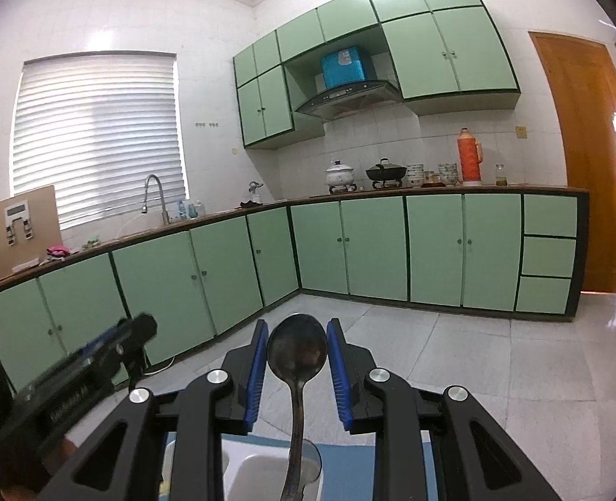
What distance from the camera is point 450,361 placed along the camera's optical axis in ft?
3.471

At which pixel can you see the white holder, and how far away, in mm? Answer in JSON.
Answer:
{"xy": [263, 481], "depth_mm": 156}

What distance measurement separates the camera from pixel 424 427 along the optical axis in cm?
6.1

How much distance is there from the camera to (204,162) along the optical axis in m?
2.051

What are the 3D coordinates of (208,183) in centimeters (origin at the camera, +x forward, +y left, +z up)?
(209.3, 84.5, 57.8)

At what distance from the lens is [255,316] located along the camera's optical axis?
6.175 feet

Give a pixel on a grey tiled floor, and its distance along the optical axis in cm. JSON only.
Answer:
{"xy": [468, 353], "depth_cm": 107.5}

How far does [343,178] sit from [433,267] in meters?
0.952

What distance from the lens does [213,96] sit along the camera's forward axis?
2046 millimetres

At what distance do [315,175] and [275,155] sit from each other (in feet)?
1.808

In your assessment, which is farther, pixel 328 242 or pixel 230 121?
pixel 230 121

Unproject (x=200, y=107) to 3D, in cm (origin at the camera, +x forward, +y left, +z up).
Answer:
(196.0, 94.3, 129.0)

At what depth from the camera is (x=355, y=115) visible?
6.855 feet

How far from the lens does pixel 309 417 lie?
0.902 meters

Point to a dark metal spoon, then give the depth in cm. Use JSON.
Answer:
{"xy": [296, 353], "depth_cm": 11.0}

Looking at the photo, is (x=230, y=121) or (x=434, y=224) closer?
(x=434, y=224)

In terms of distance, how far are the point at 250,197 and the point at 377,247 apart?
1.345 metres

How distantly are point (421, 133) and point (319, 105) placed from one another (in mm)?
821

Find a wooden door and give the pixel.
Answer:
[588, 160]

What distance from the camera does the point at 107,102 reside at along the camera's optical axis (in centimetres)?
129.6

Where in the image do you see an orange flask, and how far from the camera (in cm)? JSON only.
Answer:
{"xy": [471, 158], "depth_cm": 124.1}
